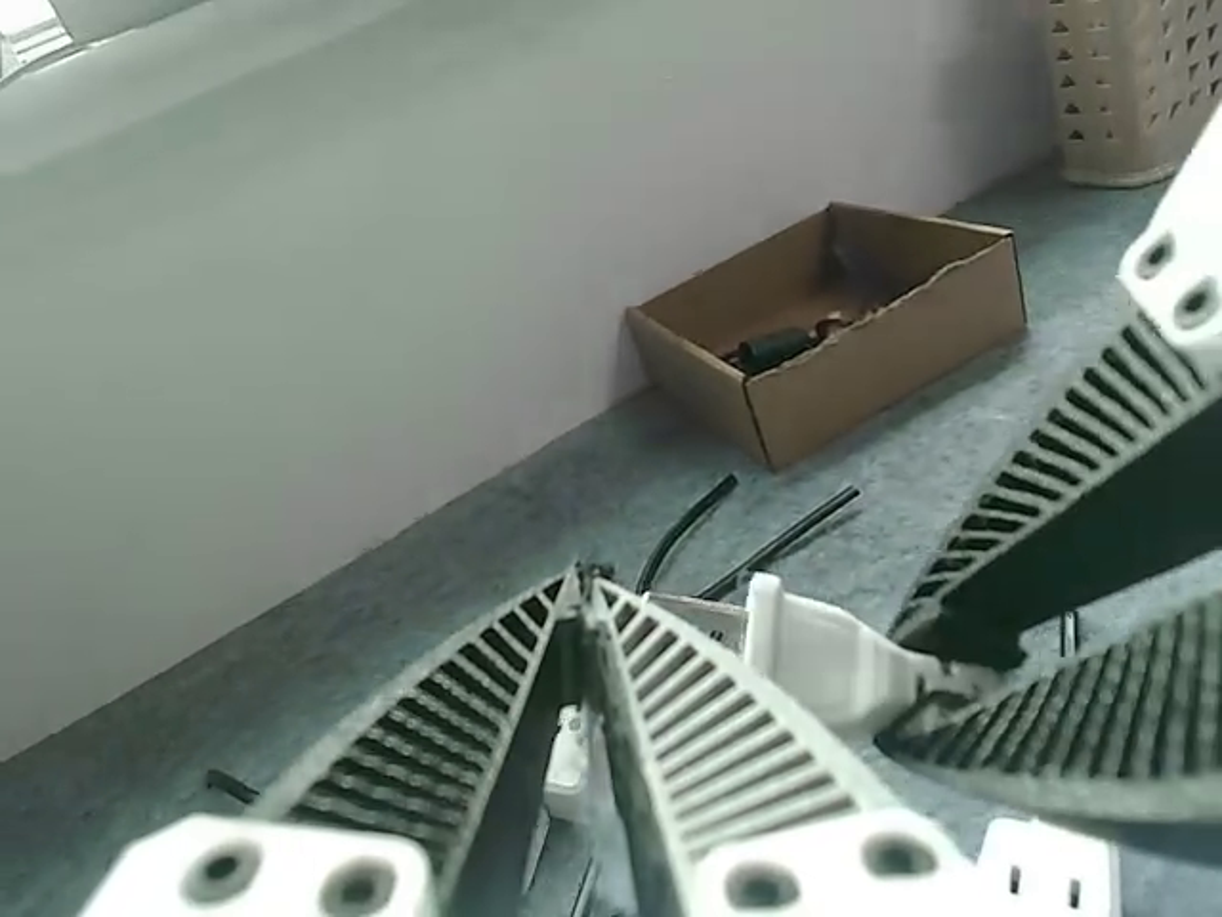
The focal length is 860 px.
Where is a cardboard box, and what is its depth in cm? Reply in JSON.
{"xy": [930, 285], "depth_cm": 38.8}
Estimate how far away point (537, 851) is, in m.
0.266
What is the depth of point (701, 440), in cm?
45.0
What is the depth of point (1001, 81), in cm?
57.2
